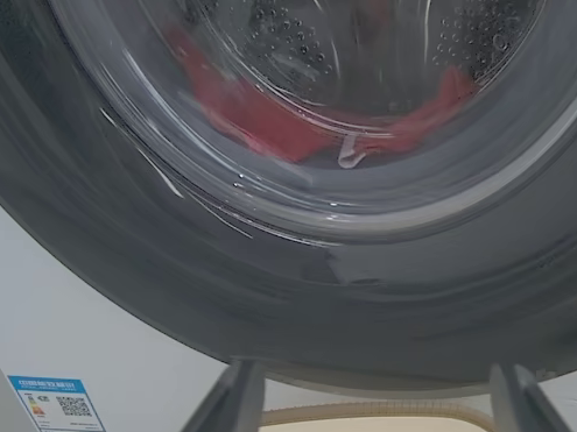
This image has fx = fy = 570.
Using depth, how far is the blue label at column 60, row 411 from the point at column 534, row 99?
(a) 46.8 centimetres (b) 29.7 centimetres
(a) 46.8 centimetres
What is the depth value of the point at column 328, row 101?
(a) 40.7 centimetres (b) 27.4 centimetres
(a) 40.7 centimetres
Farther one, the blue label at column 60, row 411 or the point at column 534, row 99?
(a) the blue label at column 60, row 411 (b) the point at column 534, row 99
(a) the blue label at column 60, row 411
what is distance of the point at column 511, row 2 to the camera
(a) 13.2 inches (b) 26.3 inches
(a) 13.2 inches
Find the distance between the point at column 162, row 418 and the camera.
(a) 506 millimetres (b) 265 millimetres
(a) 506 millimetres
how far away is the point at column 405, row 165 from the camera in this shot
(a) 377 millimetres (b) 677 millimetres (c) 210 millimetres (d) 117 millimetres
(a) 377 millimetres
